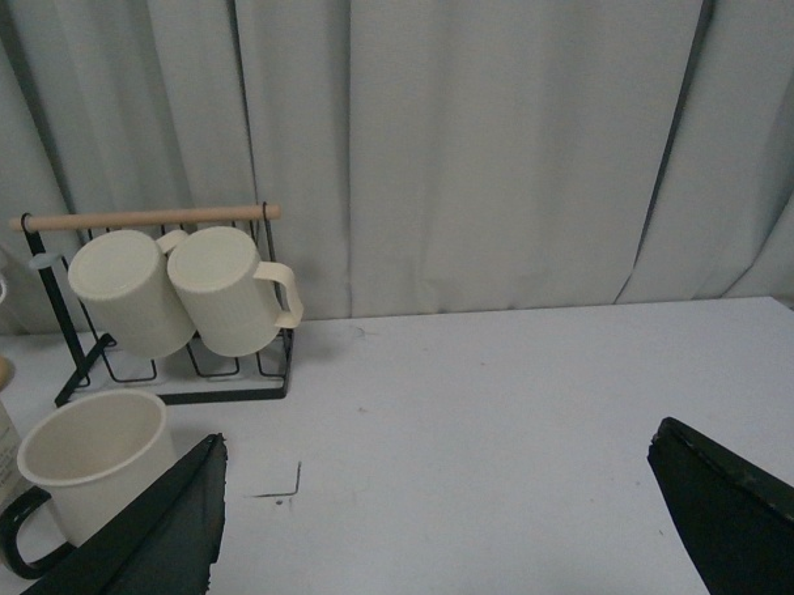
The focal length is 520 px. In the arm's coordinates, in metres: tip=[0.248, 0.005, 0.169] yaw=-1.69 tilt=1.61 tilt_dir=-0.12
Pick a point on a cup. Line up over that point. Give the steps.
Cup: at (103, 447)
Going straight down, the gripper lands: below the picture
Error right in the picture ≈ -0.221 m
Error up in the picture ≈ 0.222 m
Picture right, in the arm's axes = (cos(yaw), sin(yaw)) = (cos(-1.69), sin(-1.69)) = (-0.119, -0.993)
Picture up, in the arm's axes = (-sin(yaw), cos(yaw)) = (0.993, -0.119)
Move = error right · picture right + error up · picture up = -0.221 · (-0.119, -0.993) + 0.222 · (0.993, -0.119) = (0.247, 0.193) m
New position = tip + move = (0.248, 0.005) + (0.247, 0.193) = (0.495, 0.198) m
Length of the move = √(0.247² + 0.193²) = 0.313 m
Lined up to begin with (within 0.02 m)? 0.313 ≥ 0.02, so no
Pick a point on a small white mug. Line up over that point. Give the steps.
Small white mug: at (118, 277)
Going straight down, the gripper lands: below the picture
Error right in the picture ≈ -0.214 m
Error up in the picture ≈ 0.296 m
Picture right, in the arm's axes = (cos(yaw), sin(yaw)) = (cos(-1.69), sin(-1.69)) = (-0.119, -0.993)
Picture up, in the arm's axes = (-sin(yaw), cos(yaw)) = (0.993, -0.119)
Move = error right · picture right + error up · picture up = -0.214 · (-0.119, -0.993) + 0.296 · (0.993, -0.119) = (0.319, 0.177) m
New position = tip + move = (0.248, 0.005) + (0.319, 0.177) = (0.567, 0.182) m
Length of the move = √(0.319² + 0.177²) = 0.365 m
Lined up to begin with (within 0.02 m)? 0.365 ≥ 0.02, so no
